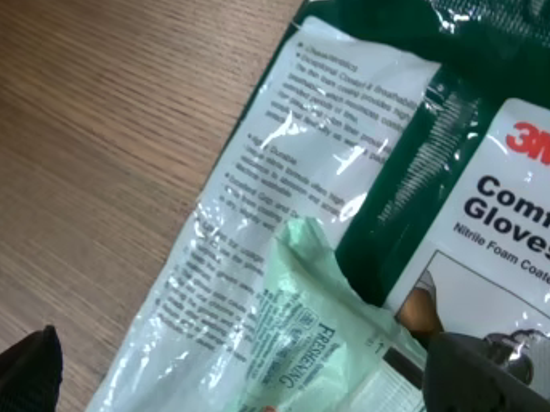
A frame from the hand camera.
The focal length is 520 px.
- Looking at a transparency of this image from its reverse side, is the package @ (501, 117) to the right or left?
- left
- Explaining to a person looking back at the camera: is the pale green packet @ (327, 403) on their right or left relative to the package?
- right
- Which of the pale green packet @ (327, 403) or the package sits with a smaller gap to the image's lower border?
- the pale green packet
